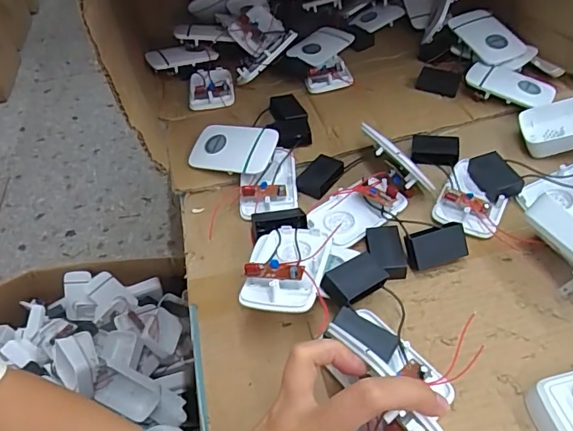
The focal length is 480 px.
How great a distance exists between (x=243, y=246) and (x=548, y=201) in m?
0.262

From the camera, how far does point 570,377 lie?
319 mm

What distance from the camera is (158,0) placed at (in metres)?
0.778

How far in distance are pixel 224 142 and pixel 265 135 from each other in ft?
0.154

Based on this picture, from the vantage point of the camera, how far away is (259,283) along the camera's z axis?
0.369 metres

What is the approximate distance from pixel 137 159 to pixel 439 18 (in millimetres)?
1445

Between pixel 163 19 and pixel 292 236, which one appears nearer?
pixel 292 236

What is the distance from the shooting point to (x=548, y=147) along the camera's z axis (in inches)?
19.40

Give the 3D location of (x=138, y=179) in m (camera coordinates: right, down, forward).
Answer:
(-0.535, -0.131, 1.755)

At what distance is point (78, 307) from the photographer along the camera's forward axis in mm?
921

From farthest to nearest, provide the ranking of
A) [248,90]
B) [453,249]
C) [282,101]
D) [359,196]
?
[248,90], [282,101], [359,196], [453,249]

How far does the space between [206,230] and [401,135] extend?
0.810 ft

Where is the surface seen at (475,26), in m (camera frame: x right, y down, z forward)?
(0.245, -0.245, 0.625)

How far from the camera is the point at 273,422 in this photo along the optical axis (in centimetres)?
25.0

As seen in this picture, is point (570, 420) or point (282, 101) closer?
point (570, 420)

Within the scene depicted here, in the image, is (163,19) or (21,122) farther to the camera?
(21,122)

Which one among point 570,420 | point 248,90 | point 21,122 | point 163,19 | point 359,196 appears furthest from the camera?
point 21,122

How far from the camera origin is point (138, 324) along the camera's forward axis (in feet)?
2.660

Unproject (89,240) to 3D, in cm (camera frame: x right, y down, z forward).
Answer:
(-63.1, 8.1, 154.9)

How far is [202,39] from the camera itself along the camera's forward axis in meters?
0.666

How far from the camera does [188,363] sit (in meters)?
0.783

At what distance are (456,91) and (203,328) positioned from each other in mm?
422

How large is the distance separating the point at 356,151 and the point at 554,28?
296mm
